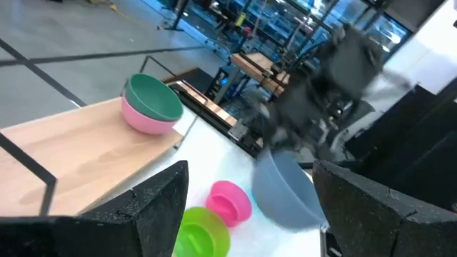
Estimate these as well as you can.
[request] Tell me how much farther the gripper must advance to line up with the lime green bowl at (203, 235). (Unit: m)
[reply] Moving straight along its axis, the tool tip reaches the level of the lime green bowl at (203, 235) after 0.289 m.
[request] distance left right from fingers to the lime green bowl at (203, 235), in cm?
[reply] Lining my fingers up with the lime green bowl at (203, 235) takes a sideways move of 6.9 cm left.
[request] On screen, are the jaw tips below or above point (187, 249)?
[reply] The jaw tips appear above point (187, 249) in the picture.
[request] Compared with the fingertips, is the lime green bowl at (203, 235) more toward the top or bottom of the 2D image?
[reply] The lime green bowl at (203, 235) is closer to the bottom edge than the fingertips.
